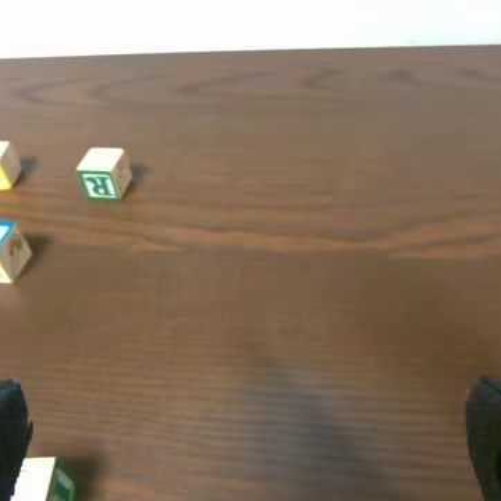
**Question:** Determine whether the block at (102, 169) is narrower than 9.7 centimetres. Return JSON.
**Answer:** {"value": true}

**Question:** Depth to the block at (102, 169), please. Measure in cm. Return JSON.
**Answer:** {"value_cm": 34.4}

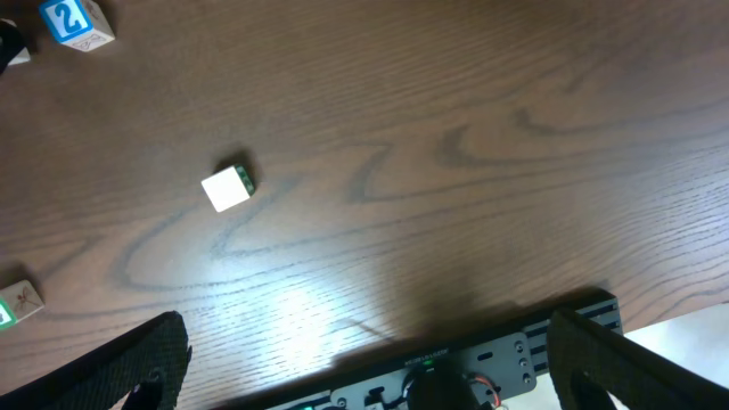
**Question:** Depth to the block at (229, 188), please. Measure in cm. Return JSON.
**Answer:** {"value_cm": 30.7}

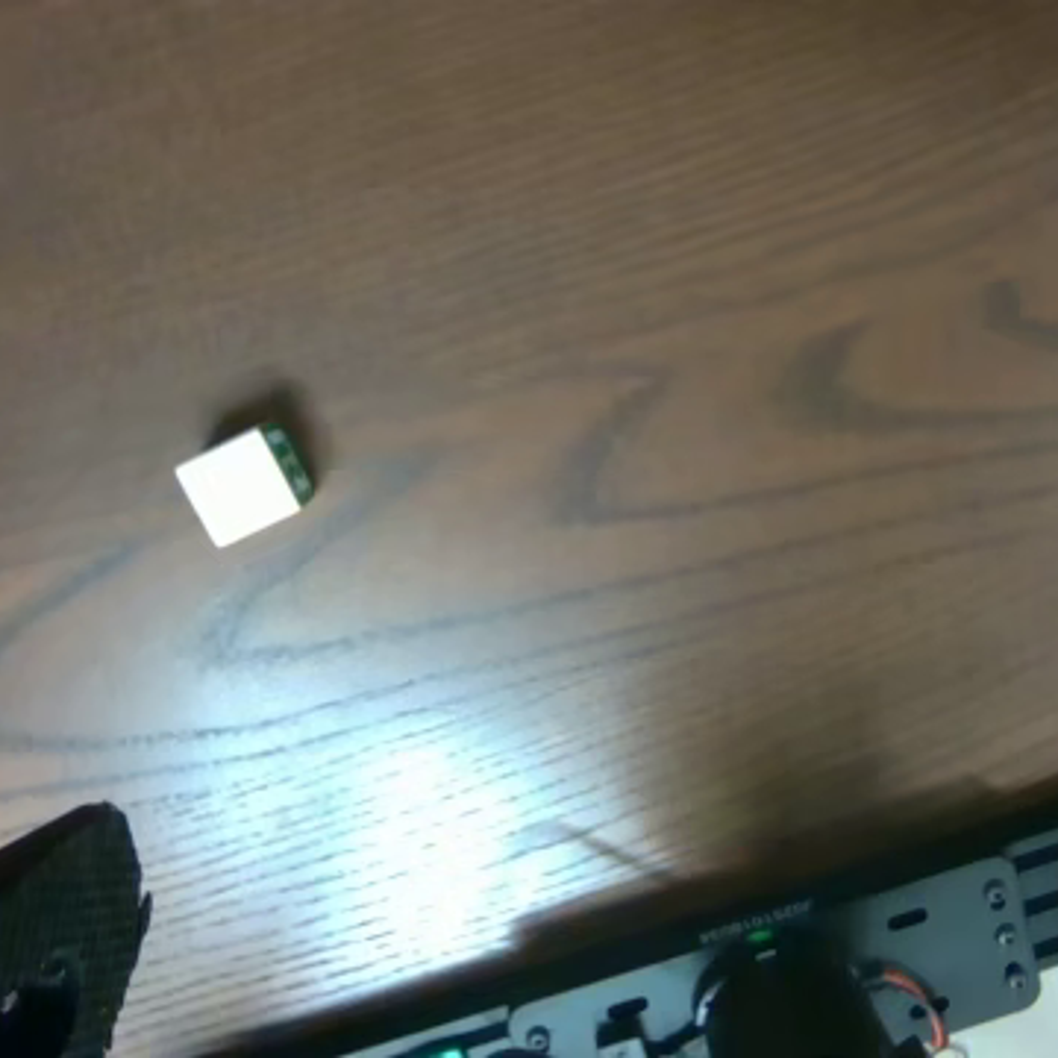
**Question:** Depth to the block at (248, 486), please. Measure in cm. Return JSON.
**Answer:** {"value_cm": 30.8}

